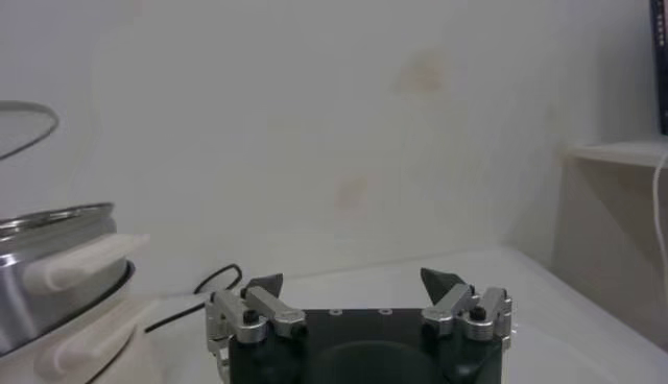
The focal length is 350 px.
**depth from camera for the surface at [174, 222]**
0.611 m

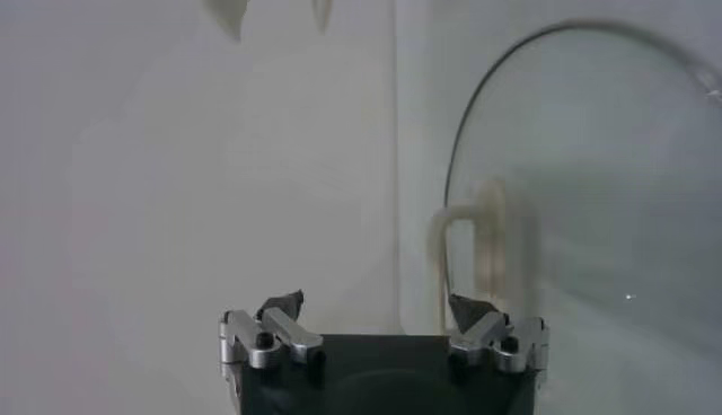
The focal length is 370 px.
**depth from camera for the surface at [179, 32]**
0.498 m

